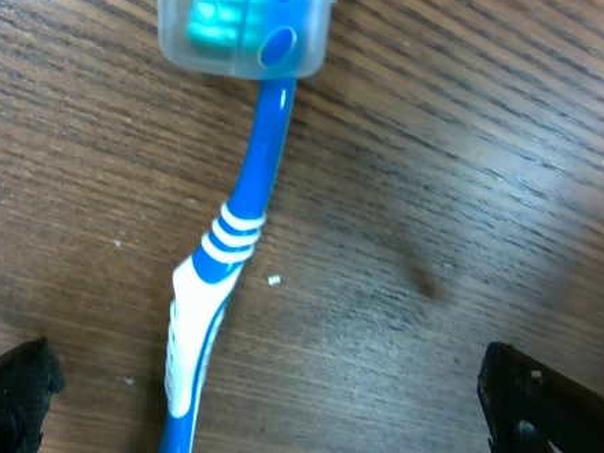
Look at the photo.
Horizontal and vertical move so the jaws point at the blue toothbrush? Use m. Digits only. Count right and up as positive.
-0.002, 0.070
